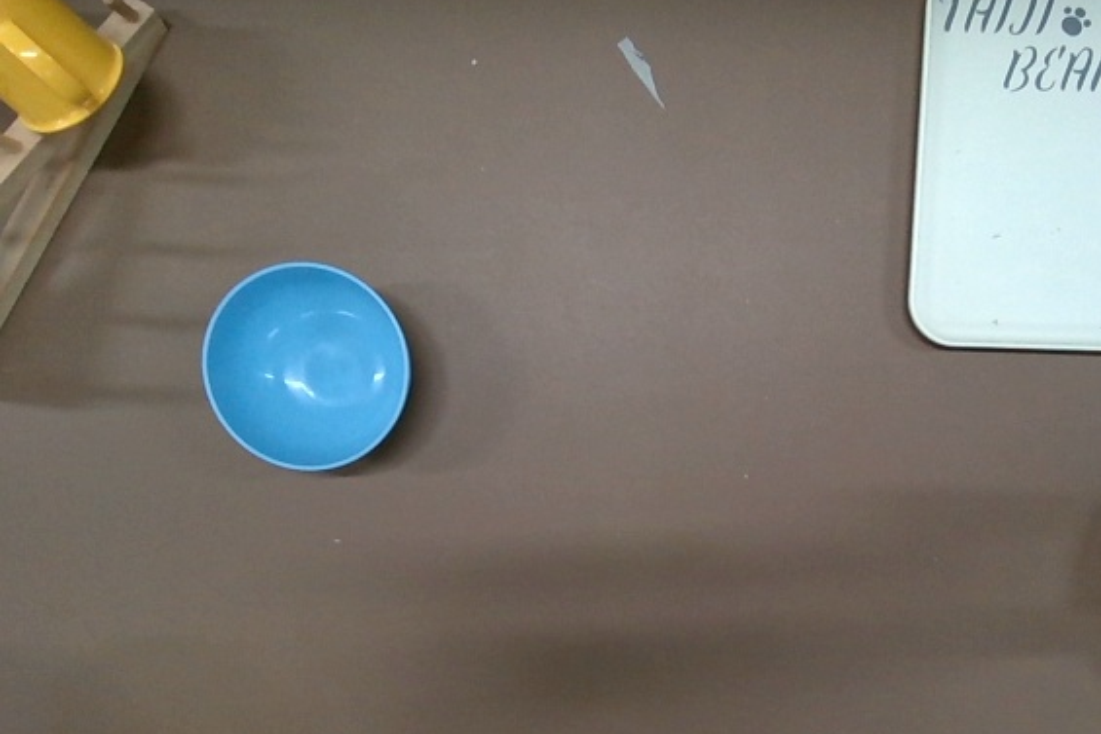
Question: Given a maximum jaw aperture of 9.6 centimeters, is the blue bowl at 304,349 narrow enough to be grasped between the jaws? True or false?
Answer: False

Question: Does the blue bowl at 304,349 need to be pushed right or left to be horizontally centred in the photo?
Answer: Right

